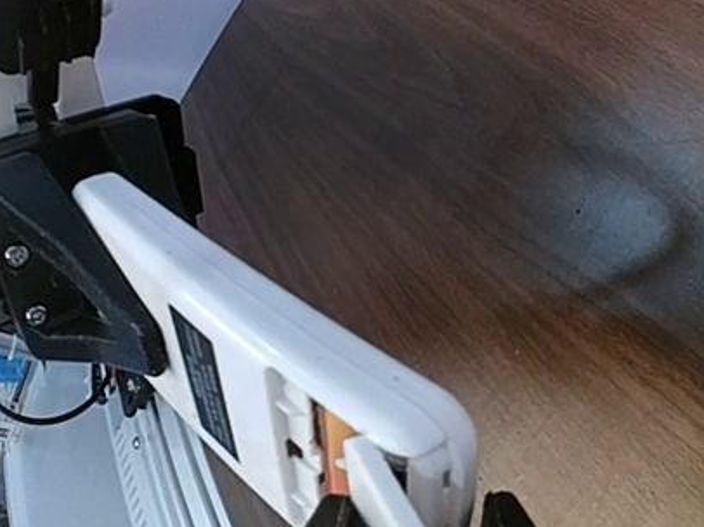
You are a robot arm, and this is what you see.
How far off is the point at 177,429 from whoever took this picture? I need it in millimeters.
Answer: ~402 mm
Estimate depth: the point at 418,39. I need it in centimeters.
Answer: ~31.4 cm
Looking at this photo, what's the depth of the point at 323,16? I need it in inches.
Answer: ~15.7 in
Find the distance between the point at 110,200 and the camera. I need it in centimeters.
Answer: ~13.9 cm
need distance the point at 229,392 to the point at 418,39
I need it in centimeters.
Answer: ~26.0 cm
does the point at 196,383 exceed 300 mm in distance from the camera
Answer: no
